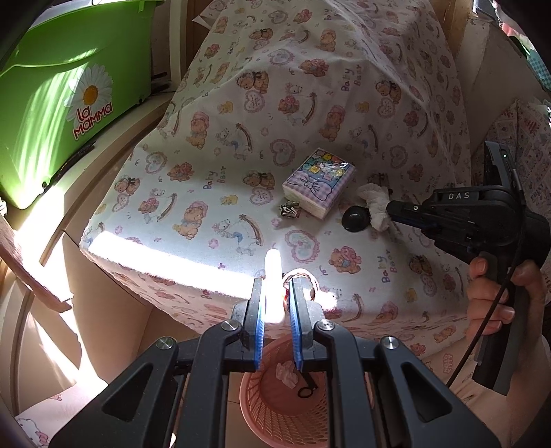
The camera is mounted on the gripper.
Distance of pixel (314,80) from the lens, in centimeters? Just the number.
19.6

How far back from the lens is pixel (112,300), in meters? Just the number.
0.321

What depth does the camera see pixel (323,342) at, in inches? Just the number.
2.9

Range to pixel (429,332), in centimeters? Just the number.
25.2

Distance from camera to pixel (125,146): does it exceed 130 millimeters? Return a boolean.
true

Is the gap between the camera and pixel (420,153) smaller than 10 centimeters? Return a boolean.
false

